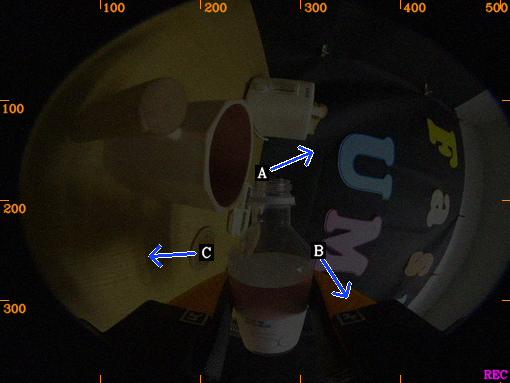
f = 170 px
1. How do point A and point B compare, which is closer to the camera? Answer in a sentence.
It's point B.
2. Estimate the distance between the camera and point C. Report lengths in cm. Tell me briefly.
15.6 centimetres or so.
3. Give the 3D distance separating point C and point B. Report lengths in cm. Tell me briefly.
Straight line: 19.1 centimetres.
